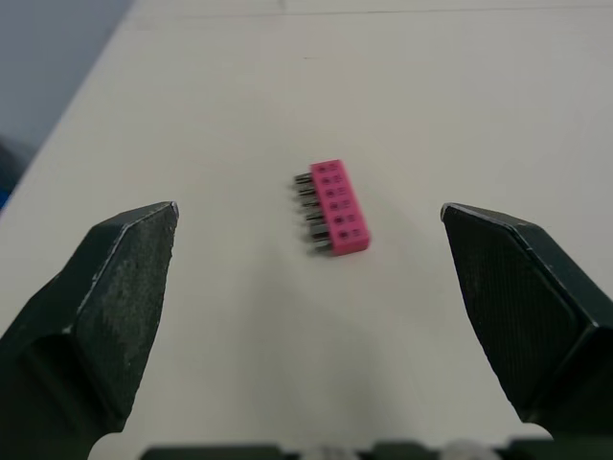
between the spot at (x=327, y=231) and the spot at (x=135, y=236) which is further from camera
spot at (x=327, y=231)
The spot at (x=149, y=233) is how far from the camera? I need it in centimeters. A rough figure will do. Just the number.
8
Tell me the distance from the viewpoint to the spot at (x=128, y=334). I need it in centimeters. A rough figure will do. Just the number.
7
How far is the spot at (x=150, y=336) from me, looking through this camera? I need it in centimeters. A rough figure will do. Just the number.
8
How far does the camera sit from the spot at (x=93, y=242)? I need it in centimeters. A rough figure will do. Just the number.
7
